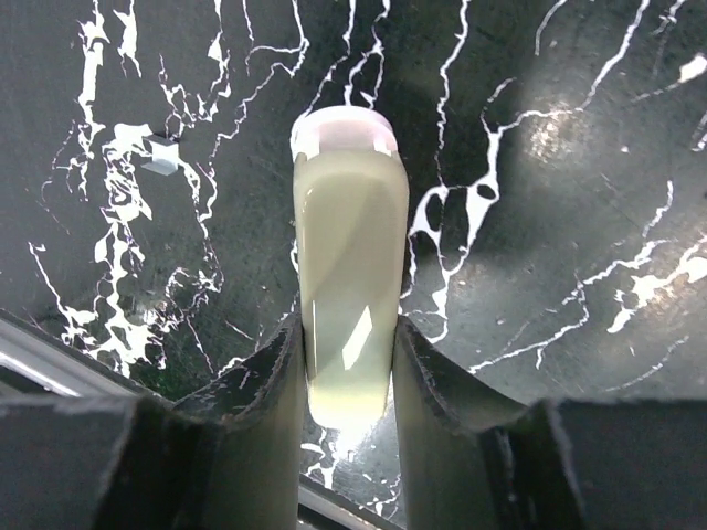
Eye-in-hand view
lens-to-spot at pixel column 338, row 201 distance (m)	0.11
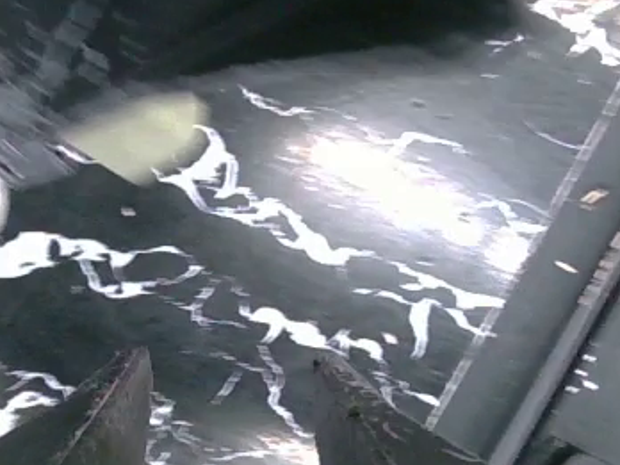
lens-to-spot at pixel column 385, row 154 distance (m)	0.28
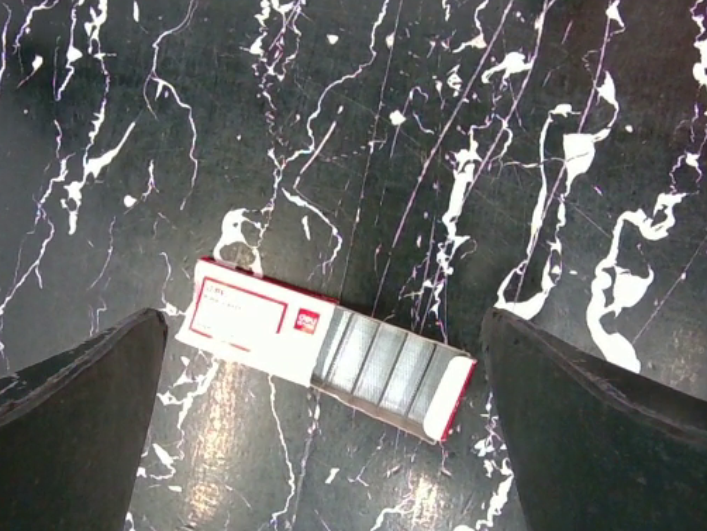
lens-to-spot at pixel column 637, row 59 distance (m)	0.24
